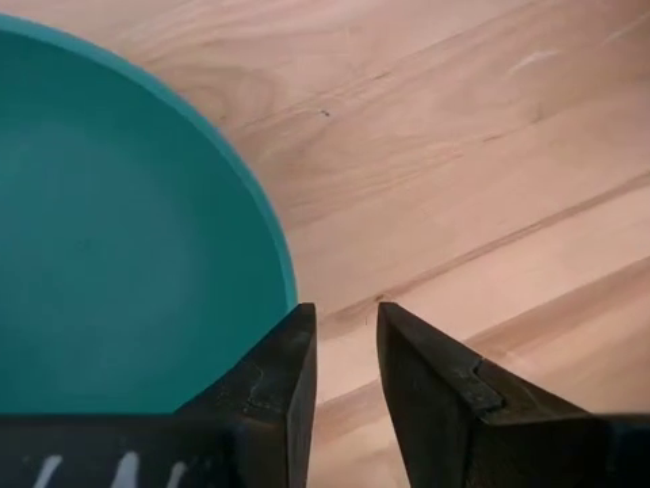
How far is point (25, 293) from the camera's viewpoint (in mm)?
172

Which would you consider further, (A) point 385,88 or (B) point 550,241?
(B) point 550,241

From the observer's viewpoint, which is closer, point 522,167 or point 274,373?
point 274,373

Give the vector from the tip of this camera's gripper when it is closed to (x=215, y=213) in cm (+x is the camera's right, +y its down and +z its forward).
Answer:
(-4.8, -3.2, 6.1)

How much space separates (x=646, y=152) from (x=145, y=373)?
25.7cm

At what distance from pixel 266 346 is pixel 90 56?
12.1 cm

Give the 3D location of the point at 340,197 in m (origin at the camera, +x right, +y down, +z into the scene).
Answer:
(0.006, -0.020, 0.188)

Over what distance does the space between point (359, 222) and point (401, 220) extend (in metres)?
0.02

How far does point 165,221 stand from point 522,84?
159mm

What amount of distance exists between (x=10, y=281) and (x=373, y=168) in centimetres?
15.5

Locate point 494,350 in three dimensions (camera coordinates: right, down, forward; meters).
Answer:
(0.092, 0.057, 0.240)

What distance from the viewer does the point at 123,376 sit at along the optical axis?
189 mm

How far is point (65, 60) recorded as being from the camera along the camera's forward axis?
14.0 cm

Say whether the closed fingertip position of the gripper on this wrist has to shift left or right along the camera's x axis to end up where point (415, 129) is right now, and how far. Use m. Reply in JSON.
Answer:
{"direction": "right", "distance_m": 0.032}

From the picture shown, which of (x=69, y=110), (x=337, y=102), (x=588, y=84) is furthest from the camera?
(x=588, y=84)

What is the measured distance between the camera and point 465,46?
178 millimetres

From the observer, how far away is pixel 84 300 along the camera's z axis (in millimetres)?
179

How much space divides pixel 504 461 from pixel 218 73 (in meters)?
0.15

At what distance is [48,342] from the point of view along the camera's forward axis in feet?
0.59

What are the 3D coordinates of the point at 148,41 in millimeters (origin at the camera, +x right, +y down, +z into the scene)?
(-62, -71, 150)

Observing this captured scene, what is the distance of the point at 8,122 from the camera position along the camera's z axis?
14.8 centimetres

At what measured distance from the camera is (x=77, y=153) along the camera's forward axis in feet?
0.52

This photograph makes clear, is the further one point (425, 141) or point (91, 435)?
point (425, 141)

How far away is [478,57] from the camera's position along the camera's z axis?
18.0 centimetres

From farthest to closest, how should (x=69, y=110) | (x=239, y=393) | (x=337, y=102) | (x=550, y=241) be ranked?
(x=550, y=241)
(x=337, y=102)
(x=69, y=110)
(x=239, y=393)

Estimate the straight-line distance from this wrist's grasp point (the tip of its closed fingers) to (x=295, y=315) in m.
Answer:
0.02

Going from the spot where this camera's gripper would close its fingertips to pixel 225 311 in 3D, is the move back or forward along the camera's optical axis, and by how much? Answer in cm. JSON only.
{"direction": "forward", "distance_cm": 7.1}
